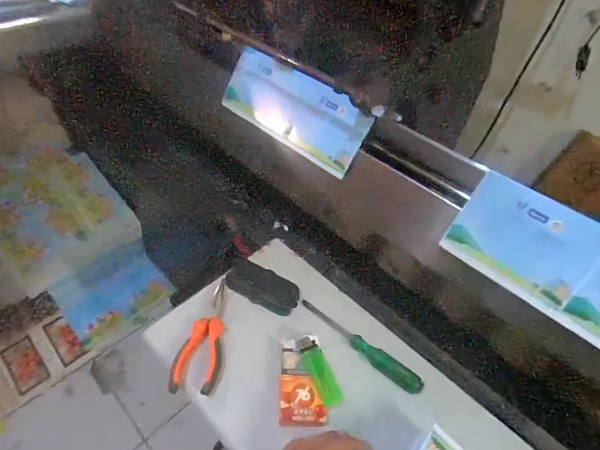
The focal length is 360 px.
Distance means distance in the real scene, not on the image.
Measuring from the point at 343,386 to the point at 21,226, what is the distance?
1.159 m

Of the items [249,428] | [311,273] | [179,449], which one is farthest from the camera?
[179,449]

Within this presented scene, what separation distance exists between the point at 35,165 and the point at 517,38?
1.372 m

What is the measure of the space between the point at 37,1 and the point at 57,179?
664 mm

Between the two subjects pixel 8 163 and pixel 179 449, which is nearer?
pixel 179 449

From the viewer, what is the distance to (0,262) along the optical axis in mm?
1125

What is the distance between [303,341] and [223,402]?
0.119 meters

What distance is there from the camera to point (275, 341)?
48.0cm

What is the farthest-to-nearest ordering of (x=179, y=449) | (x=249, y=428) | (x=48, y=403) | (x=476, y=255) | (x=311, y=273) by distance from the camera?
(x=48, y=403) > (x=179, y=449) > (x=311, y=273) > (x=476, y=255) > (x=249, y=428)

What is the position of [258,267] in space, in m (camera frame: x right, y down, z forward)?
(-0.064, 0.065, 0.544)

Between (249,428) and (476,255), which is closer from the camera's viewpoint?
(249,428)

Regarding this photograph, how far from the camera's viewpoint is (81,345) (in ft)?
3.728

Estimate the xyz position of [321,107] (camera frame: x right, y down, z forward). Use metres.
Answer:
(0.036, -0.197, 0.600)

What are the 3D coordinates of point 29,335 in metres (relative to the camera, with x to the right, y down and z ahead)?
(-0.861, 0.350, 1.135)

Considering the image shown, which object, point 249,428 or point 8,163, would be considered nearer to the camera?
point 249,428

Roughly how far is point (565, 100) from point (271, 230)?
2.323ft

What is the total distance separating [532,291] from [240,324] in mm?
373

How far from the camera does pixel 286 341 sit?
47.9 centimetres

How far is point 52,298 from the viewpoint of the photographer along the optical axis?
1163mm

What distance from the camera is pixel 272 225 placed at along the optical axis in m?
0.804

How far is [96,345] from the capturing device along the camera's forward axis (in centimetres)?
116.7

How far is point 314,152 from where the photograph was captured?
0.620 meters

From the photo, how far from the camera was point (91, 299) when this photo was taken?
1.164 metres
